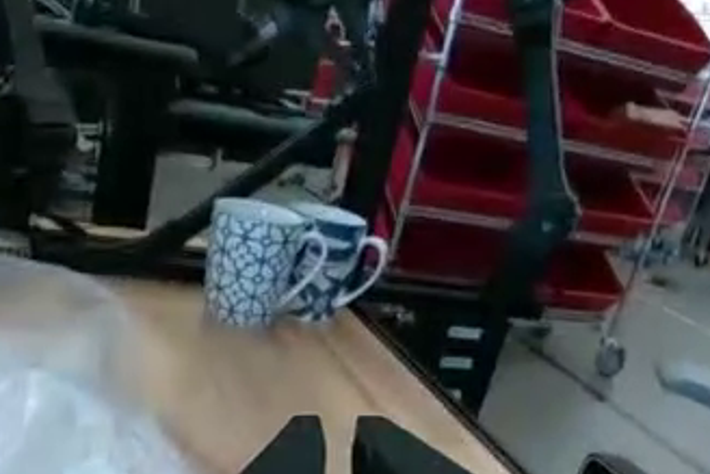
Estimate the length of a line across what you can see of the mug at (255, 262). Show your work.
Actual span ≈ 12.3 cm
Edges: (206, 262), (325, 262)
Apparent span = 325 - 206 = 119 px
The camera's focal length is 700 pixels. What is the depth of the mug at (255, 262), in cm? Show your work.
Depth = focal length · actual span / apparent span = 700 · 12.3 / 119 = 72.4 cm
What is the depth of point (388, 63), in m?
0.72
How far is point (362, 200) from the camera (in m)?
0.78
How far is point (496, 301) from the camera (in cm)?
89.9
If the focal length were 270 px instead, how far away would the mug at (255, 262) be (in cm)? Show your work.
Depth = focal length · actual span / apparent span = 270 · 12.3 / 119 = 27.9 cm
